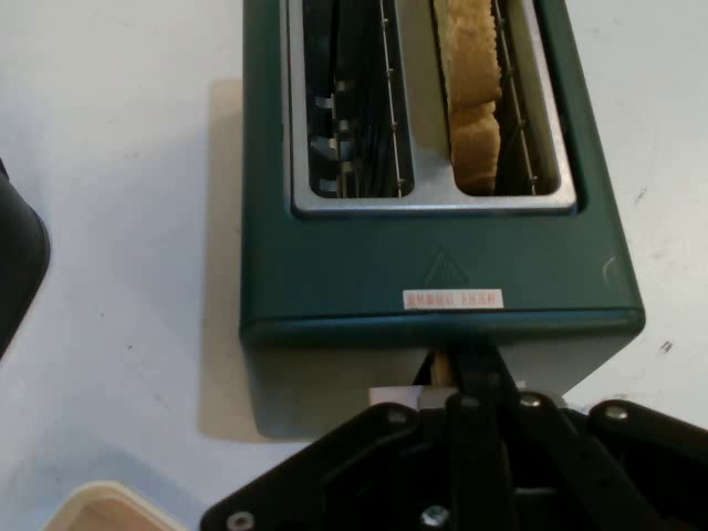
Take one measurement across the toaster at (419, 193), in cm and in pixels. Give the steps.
Actual size ≈ 12.4 cm
Edge pixels: (243, 220), (606, 166)
Size in the image = sqrt((606 - 243)^2 + (220 - 166)^2) = 367 px
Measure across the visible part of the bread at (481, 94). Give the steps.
Actual size ≈ 1.6 cm
Edge pixels: (447, 99), (501, 92)
Size in the image = sqrt((501 - 447)^2 + (99 - 92)^2) = 54 px
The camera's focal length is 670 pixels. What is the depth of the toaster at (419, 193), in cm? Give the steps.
Depth = focal length * actual size / size in the image = 670 * 12.4 / 367 = 22.6 cm
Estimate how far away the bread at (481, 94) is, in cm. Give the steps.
Depth = focal length * actual size / size in the image = 670 * 1.6 / 54 = 19.9 cm
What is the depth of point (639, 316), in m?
0.208
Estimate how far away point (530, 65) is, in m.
0.249
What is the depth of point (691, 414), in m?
0.358
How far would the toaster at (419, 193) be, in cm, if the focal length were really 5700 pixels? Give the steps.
Depth = focal length * actual size / size in the image = 5700 * 12.4 / 367 = 192.6 cm
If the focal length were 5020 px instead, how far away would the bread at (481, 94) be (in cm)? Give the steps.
Depth = focal length * actual size / size in the image = 5020 * 1.6 / 54 = 148.7 cm
